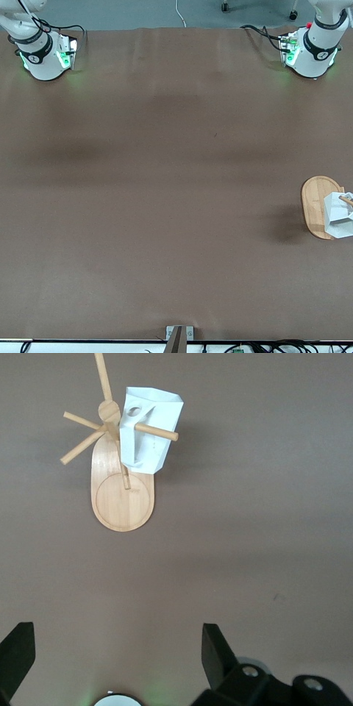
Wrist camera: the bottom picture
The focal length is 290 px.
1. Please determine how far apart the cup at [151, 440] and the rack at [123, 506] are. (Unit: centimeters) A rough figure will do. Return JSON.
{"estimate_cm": 26}
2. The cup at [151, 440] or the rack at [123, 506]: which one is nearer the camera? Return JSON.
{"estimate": "cup"}
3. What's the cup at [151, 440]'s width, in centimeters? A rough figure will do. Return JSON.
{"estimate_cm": 7}
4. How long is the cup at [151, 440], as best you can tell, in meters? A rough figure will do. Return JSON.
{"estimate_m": 0.11}
